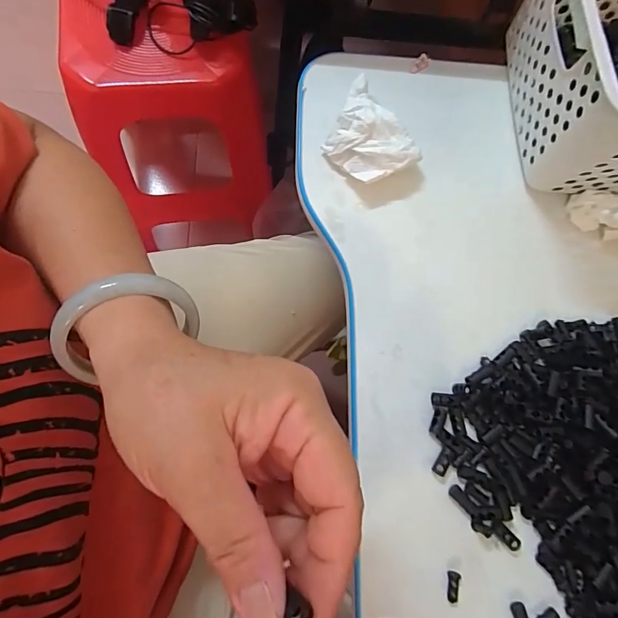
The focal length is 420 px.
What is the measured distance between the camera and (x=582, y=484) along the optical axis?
30.4cm

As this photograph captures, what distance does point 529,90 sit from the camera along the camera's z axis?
337 mm

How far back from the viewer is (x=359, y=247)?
334 mm

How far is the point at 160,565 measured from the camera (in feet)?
1.09

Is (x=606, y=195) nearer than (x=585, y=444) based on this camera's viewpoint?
No

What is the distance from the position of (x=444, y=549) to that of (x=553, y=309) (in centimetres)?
19.4

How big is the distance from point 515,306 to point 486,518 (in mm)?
154

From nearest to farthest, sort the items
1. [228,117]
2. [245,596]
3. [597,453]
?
[245,596] < [597,453] < [228,117]

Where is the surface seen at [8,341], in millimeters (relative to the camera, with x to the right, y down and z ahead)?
(-156, 16, 214)

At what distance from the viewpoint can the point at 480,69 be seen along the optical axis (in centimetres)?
38.1

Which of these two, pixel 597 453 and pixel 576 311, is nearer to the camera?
pixel 597 453

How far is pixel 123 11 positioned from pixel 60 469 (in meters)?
0.58

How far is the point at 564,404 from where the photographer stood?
31.1 cm

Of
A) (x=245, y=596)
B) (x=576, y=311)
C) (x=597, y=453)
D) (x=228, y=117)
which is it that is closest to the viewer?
(x=245, y=596)

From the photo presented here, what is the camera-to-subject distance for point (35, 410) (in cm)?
22.4

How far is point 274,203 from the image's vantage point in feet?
2.65

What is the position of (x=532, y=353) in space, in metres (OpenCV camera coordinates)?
(0.167, 0.031, 0.327)

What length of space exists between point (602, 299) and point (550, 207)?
8.5 centimetres

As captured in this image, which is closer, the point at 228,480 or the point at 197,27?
the point at 228,480

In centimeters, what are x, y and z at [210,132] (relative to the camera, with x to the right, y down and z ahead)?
(-25.1, -45.2, 101.9)

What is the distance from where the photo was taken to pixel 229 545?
5.40 inches

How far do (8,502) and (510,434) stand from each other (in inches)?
11.95
